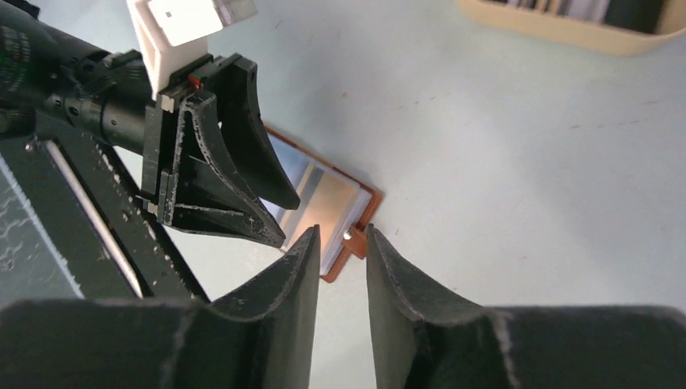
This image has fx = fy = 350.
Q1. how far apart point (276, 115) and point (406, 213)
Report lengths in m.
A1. 0.166 m

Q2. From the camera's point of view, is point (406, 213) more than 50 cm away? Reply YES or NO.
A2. NO

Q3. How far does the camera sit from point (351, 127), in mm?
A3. 346 mm

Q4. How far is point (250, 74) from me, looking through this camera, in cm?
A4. 24.2 cm

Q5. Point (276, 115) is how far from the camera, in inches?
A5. 14.2 in

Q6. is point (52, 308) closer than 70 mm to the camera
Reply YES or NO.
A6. YES

